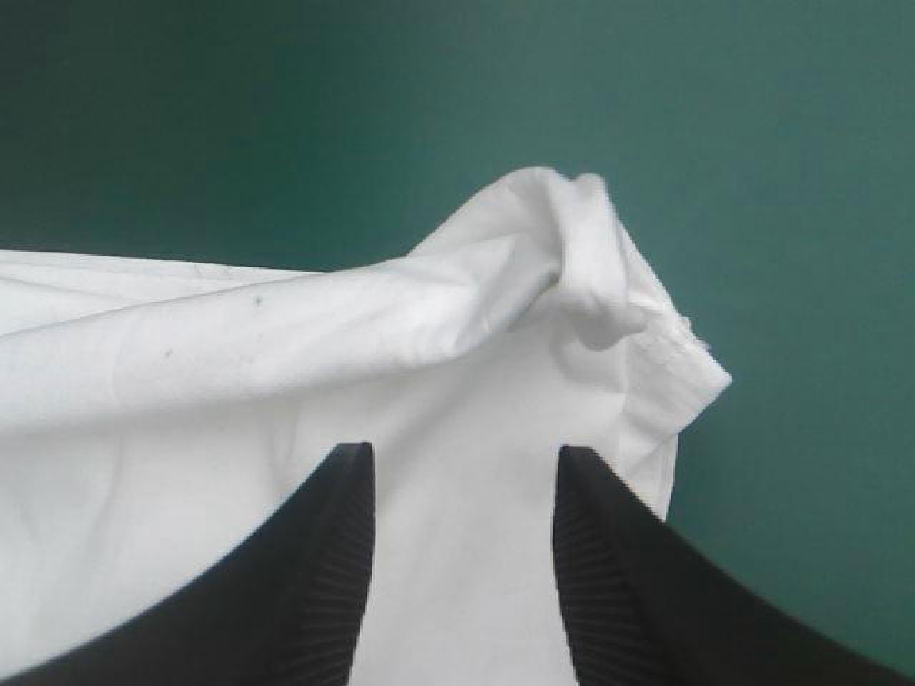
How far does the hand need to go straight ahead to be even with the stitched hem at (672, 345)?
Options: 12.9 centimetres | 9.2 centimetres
9.2 centimetres
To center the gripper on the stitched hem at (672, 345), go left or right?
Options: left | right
right
